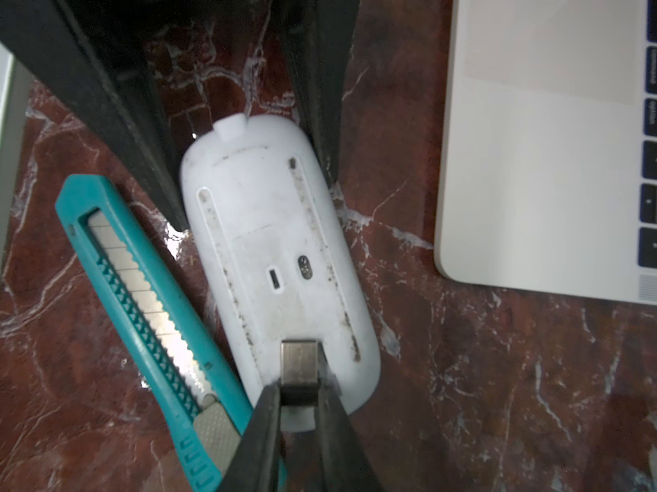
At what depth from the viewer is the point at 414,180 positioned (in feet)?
0.442

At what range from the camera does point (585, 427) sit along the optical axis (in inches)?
5.72

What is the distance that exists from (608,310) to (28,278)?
0.265 meters

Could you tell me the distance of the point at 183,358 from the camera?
0.350ft

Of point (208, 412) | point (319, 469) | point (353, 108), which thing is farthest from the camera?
point (353, 108)

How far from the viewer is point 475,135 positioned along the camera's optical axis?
130mm

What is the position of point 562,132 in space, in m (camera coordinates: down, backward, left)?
(-0.048, -0.138, -0.105)

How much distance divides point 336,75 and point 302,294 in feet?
0.223

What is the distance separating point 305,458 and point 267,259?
0.054 meters

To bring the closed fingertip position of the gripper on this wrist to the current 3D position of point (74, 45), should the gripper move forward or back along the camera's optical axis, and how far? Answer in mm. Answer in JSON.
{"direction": "back", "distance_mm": 36}

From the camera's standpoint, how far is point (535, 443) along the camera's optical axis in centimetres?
14.1

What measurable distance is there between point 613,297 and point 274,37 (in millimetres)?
188

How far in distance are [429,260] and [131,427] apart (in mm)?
148

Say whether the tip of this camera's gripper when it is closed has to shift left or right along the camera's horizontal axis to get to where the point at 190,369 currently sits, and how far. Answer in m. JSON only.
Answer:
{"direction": "left", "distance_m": 0.045}

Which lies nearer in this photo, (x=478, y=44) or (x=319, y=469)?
(x=319, y=469)

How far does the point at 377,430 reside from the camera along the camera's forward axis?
12.8cm

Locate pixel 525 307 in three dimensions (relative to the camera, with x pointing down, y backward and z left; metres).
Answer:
(0.027, -0.142, -0.092)

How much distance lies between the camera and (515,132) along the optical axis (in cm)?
13.3

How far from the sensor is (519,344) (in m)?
0.141

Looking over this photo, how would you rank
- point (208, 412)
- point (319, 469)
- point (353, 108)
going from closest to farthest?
point (319, 469), point (208, 412), point (353, 108)

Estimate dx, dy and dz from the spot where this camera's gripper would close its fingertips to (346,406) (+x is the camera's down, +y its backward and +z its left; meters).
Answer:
(0.005, -0.007, -0.016)

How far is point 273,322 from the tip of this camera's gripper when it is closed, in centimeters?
2.6

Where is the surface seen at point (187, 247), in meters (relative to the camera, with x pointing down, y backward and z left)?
(0.001, -0.115, 0.062)

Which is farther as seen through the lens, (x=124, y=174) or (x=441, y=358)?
(x=441, y=358)

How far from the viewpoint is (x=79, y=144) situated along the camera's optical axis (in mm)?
109

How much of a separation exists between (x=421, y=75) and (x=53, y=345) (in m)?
0.200

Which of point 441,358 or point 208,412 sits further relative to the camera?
point 441,358
